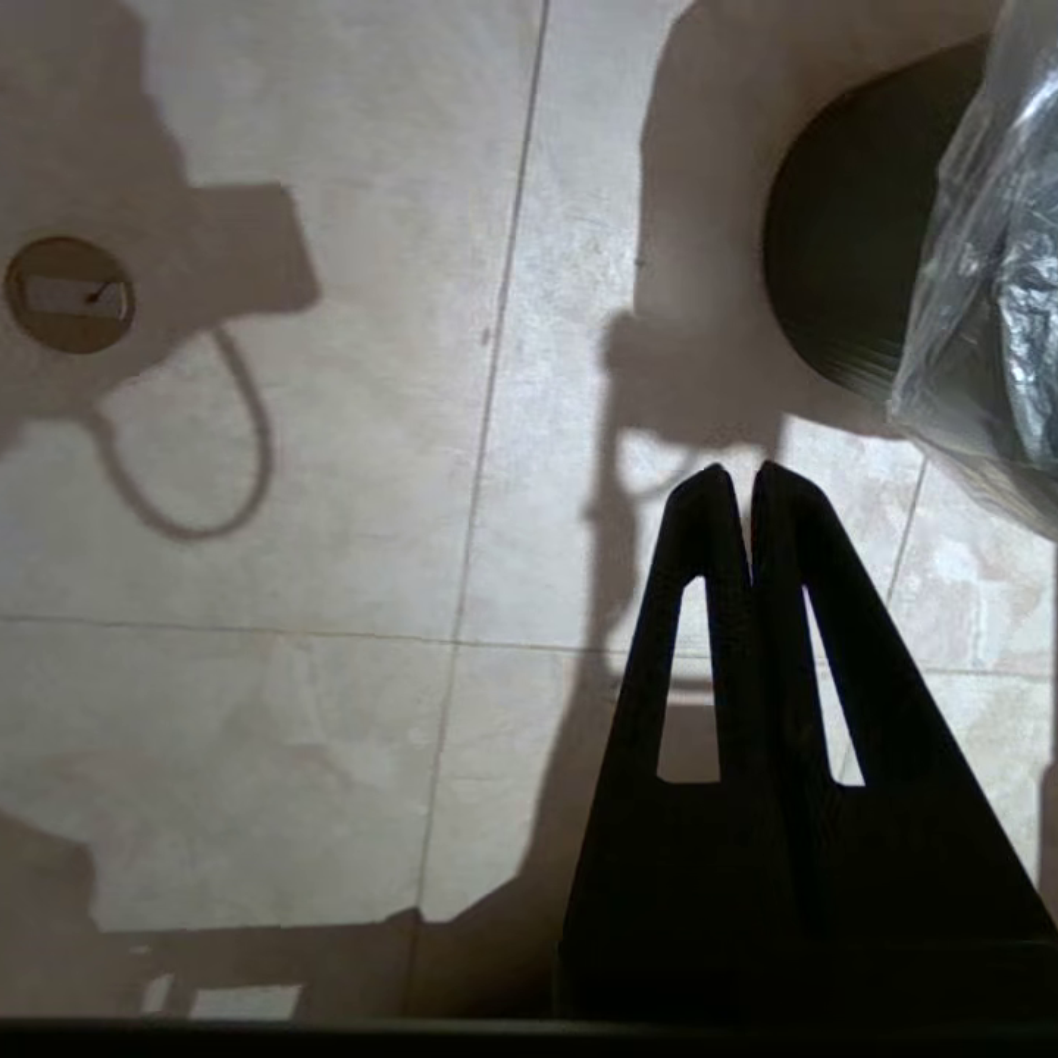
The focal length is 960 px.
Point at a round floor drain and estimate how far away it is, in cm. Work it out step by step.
Position in the image: (65, 281)
Edge pixels: (69, 238), (69, 353)
Size in pixels = 353 - 238 = 115 px
True size ≈ 5.9 cm
Distance from the camera = focal length * true size / size in pixels = 960 * 5.9 / 115 = 49.3 cm
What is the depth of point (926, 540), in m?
0.69
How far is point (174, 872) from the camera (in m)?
0.61
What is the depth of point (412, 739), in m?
0.62
